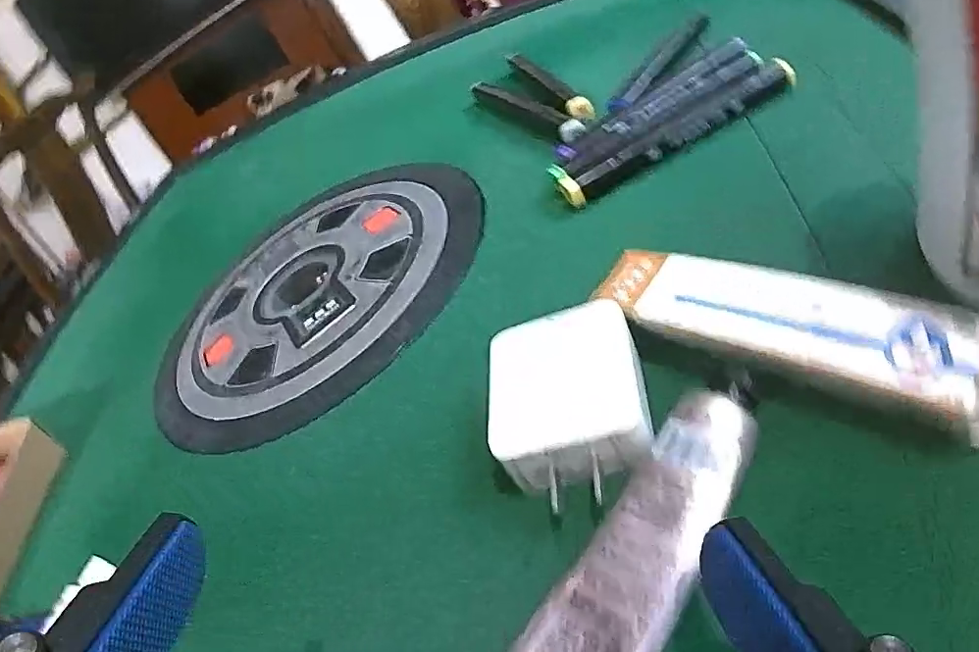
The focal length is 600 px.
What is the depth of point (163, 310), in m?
0.442
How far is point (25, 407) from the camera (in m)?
0.483
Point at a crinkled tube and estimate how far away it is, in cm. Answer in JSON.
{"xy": [618, 580], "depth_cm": 13.7}
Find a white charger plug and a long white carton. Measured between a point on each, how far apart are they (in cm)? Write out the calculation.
White charger plug: pixel (564, 394), depth ≈ 17.2 cm
Long white carton: pixel (814, 335), depth ≈ 14.6 cm
Difference in the image plane ≈ 7.0 cm
Depth difference = 17.2 − 14.6 = 2.6 cm
Straight-line distance = √(difference in the image plane² + depth difference²) = √(7.0² + 2.6²) = 7.5 cm
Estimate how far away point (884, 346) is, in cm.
13.1
